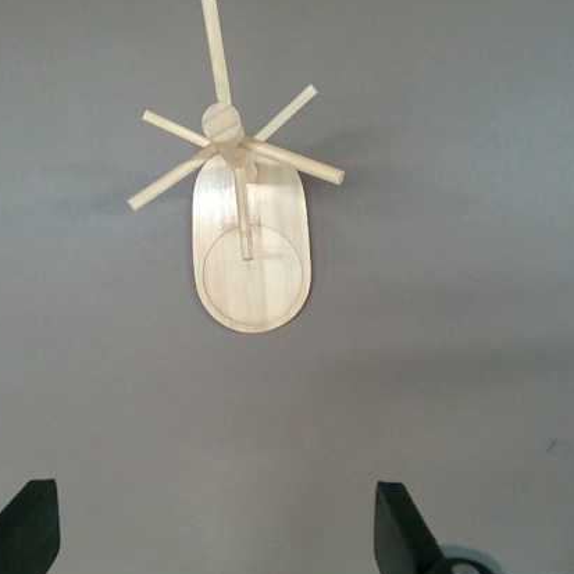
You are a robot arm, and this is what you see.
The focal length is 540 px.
- fingertip-to-rack at (249, 235) distance (mm): 444
